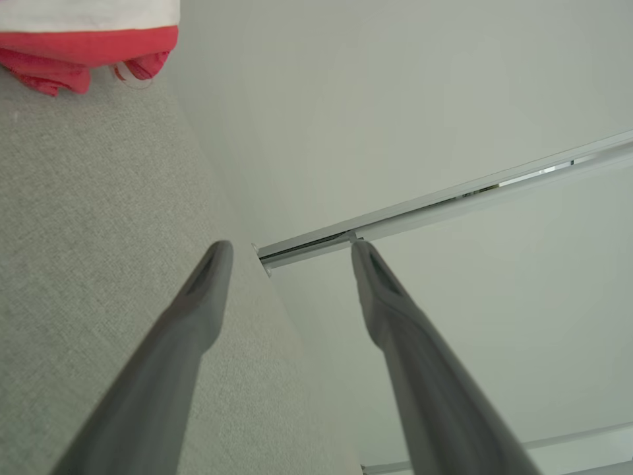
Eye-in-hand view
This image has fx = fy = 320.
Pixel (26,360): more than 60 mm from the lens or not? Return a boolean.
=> True
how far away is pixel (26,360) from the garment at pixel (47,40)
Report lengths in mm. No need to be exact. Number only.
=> 153
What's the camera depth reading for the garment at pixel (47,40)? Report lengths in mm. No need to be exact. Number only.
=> 144
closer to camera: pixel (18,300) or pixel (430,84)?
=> pixel (18,300)
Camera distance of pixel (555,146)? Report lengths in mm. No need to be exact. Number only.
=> 717
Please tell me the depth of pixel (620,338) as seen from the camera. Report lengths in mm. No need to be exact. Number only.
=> 959
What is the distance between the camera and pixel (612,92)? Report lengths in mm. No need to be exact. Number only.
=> 660
